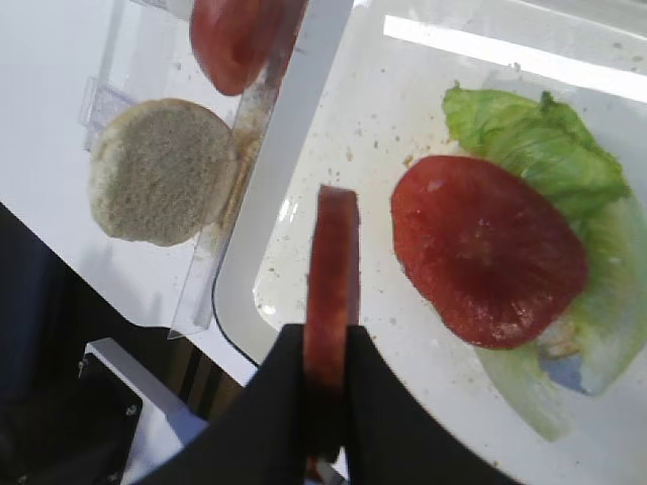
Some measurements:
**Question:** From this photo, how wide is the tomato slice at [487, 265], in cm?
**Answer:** 7.9 centimetres

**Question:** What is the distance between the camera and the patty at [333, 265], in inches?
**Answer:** 4.0 inches

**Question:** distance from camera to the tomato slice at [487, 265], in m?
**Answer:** 0.186 metres

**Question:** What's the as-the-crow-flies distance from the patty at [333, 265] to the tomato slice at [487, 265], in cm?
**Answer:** 10.4 centimetres

